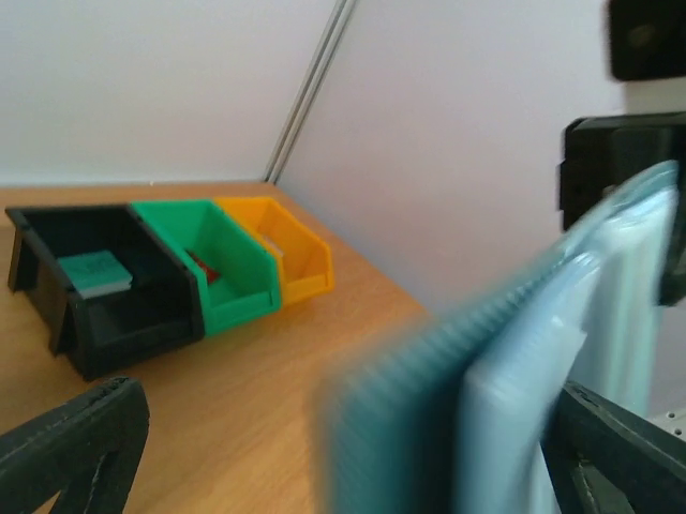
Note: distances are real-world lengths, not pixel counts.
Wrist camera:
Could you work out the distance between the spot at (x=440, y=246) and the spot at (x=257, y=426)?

About 49.3 cm apart.

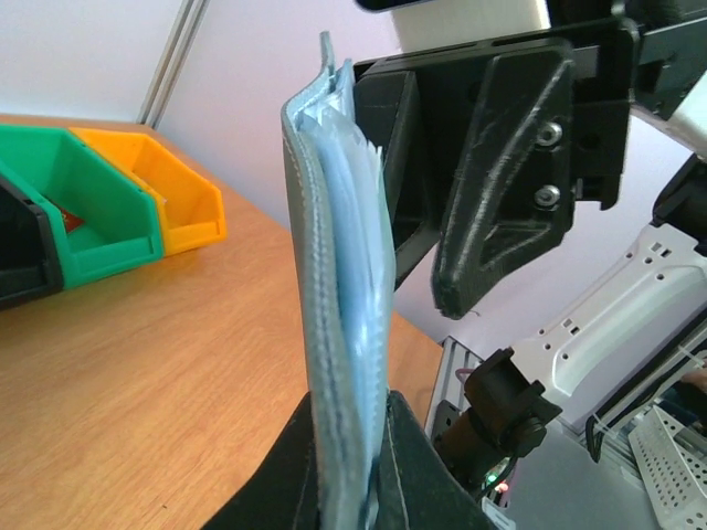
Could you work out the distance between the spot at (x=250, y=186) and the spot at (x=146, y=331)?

About 45.6 cm apart.

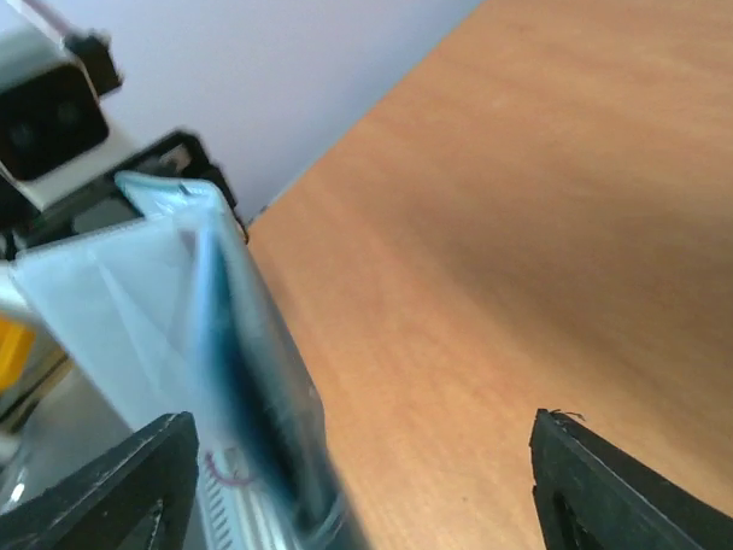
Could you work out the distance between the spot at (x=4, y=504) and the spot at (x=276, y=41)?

About 79.0 cm apart.

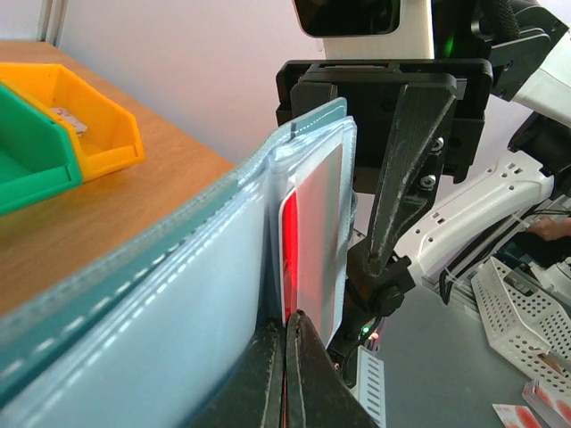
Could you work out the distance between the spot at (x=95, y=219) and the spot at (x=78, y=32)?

About 52.6 cm apart.

